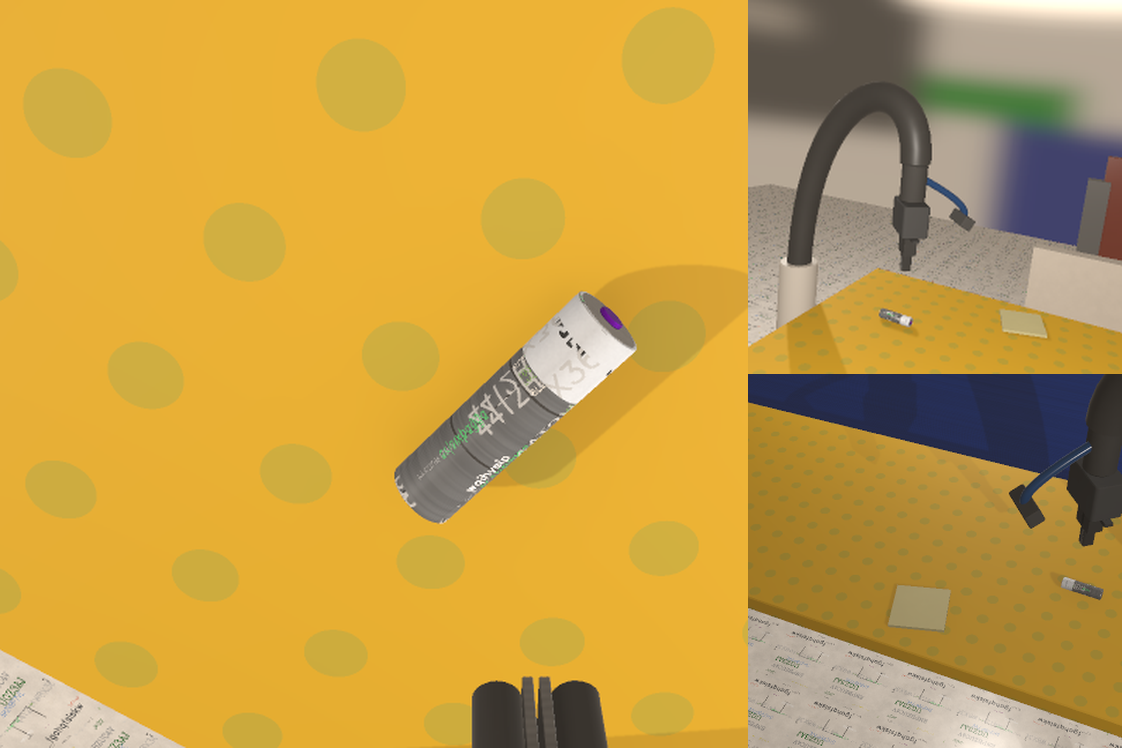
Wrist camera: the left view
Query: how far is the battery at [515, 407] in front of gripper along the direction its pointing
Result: Around 9.0 centimeters forward.
